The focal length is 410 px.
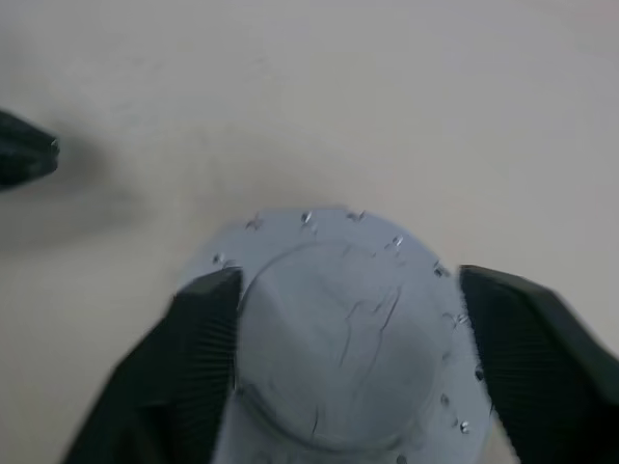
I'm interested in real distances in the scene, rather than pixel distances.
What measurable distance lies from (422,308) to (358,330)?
0.065ft

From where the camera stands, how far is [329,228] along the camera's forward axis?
0.108 m

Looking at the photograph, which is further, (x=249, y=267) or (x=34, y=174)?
(x=34, y=174)

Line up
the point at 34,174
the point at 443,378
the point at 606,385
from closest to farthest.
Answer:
the point at 606,385 → the point at 443,378 → the point at 34,174

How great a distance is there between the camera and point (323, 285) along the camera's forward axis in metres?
0.102

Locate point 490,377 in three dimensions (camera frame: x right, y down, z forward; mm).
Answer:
(37, 30, 84)

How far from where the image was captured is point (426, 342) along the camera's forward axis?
0.107 m

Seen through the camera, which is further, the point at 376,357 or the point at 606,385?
the point at 376,357

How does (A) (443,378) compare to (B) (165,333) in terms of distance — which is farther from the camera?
(A) (443,378)

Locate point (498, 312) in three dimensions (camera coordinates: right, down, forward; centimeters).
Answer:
(3.8, 1.7, 8.4)

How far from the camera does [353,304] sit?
97 mm

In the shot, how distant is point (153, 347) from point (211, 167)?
0.420ft

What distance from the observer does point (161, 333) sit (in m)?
0.066

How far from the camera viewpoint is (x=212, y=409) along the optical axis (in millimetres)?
75

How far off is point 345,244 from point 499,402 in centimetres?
4.9

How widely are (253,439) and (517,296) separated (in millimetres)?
64

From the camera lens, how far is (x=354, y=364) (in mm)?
101

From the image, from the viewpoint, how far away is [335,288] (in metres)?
0.102

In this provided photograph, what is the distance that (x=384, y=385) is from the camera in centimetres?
10.2

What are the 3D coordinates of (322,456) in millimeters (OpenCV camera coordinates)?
(3, 52, 94)

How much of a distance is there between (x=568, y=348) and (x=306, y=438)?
5.9 cm

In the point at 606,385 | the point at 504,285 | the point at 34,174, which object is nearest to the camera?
the point at 606,385

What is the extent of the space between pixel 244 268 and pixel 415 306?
0.152ft
